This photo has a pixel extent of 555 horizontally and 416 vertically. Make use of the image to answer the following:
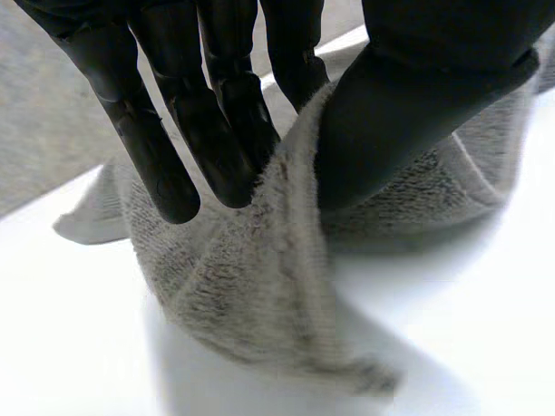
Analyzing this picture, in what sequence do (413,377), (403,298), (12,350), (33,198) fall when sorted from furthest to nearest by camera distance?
(33,198)
(12,350)
(403,298)
(413,377)

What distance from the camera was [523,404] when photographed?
171 mm

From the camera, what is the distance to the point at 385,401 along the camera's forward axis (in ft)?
0.600

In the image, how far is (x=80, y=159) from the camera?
0.547m

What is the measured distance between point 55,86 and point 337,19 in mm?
526

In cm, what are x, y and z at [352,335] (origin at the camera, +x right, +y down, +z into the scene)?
(4.5, 7.8, 21.5)

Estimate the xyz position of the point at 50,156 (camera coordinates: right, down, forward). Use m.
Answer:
(-0.337, -0.077, 0.526)

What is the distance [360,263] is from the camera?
0.843ft

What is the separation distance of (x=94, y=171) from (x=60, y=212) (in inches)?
4.30

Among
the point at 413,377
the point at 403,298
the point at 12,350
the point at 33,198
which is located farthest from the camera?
the point at 33,198

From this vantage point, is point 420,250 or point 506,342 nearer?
point 506,342

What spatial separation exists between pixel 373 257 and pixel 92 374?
216 mm

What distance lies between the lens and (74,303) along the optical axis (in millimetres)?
313

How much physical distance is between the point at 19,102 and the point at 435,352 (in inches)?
22.80

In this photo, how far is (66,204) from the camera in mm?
471

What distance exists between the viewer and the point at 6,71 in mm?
474

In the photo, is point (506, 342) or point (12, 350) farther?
point (12, 350)

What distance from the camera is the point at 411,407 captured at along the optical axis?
179 mm

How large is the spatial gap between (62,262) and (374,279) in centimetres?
31.7

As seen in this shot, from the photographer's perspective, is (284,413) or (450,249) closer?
(284,413)

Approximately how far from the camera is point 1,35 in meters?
0.462

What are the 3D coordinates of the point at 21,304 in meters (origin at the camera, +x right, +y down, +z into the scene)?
(-0.243, 0.091, 0.334)

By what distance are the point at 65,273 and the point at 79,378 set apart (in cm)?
13.7
